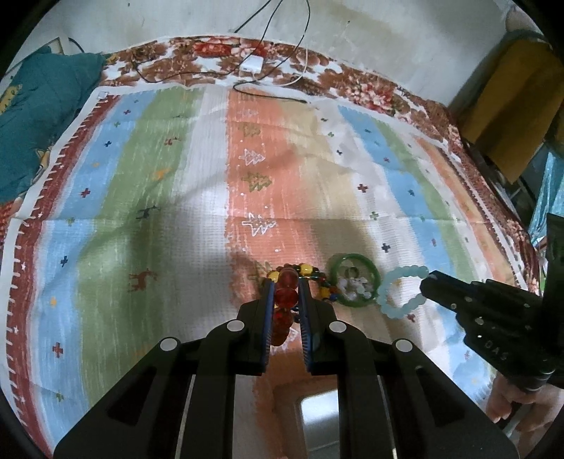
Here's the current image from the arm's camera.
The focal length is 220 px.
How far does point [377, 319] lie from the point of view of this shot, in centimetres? The camera is 24.8 centimetres from point [377, 319].
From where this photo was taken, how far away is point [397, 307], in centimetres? It's about 26.2 centimetres away.
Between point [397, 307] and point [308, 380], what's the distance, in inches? Around 6.3 inches, point to point.
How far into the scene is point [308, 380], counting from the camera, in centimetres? 18.7 centimetres or so.
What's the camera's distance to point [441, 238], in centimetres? The depth is 37.4 centimetres.
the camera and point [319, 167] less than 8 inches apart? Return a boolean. false
